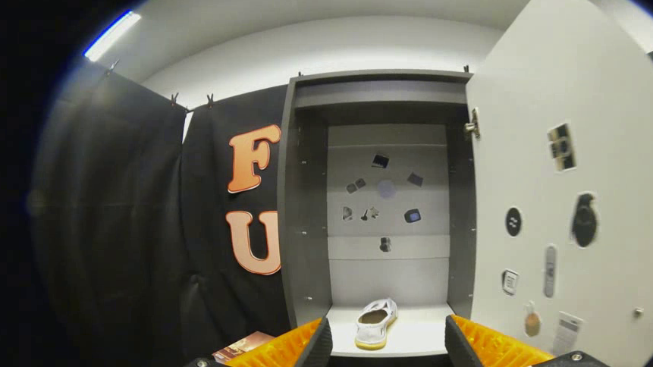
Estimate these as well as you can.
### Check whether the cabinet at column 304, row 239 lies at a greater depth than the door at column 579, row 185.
Yes

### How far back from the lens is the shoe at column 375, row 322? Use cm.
43.1 centimeters

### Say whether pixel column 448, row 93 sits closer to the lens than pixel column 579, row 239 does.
No

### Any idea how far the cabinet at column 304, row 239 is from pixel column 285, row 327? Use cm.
69.3 centimeters

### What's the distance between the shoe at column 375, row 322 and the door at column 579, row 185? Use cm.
47.2 centimeters

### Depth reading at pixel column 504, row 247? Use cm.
24.8 centimeters

